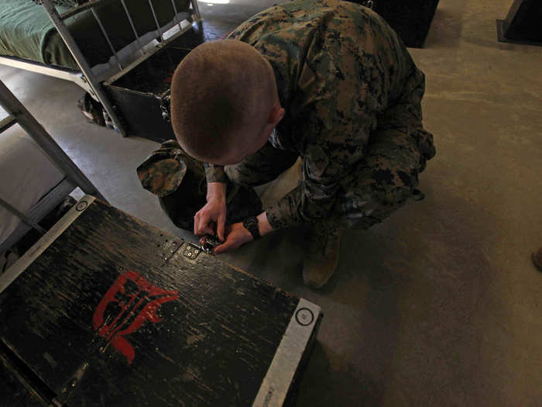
Would the tan combat boot at x=320, y=255 go between two walls 0.059 metres apart? Write 1 for yes and 0 for no. -> 0
